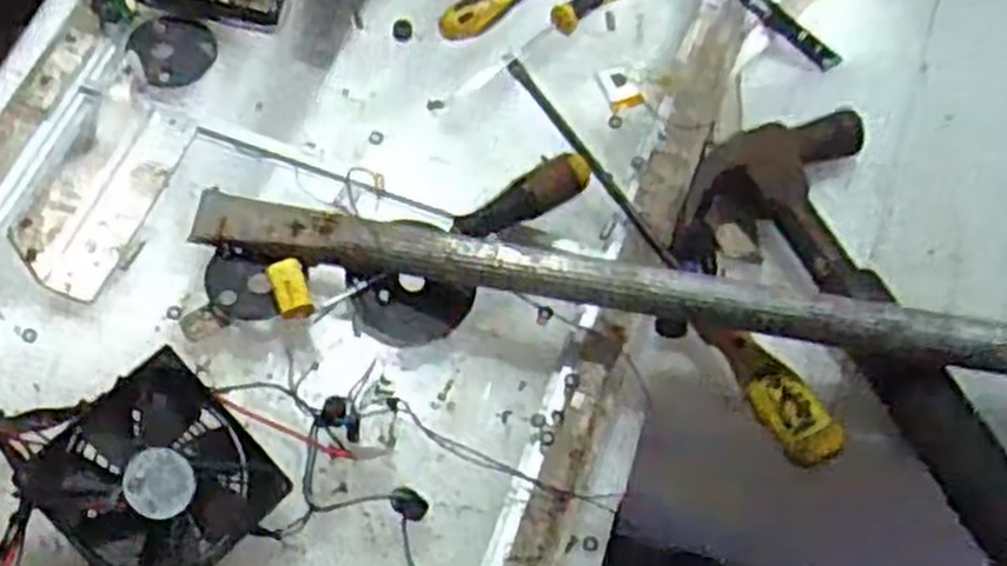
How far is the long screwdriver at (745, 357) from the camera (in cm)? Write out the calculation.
Opposite edges: (510, 61), (830, 460)
True size across the view ≈ 28.4 cm
Apparent size = √((830 - 510)² + (460 - 61)²) = 511 px
Focal length ≈ 930 px
Distance from the camera = focal length · true size / apparent size = 930 · 28.4 / 511 = 51.7 cm
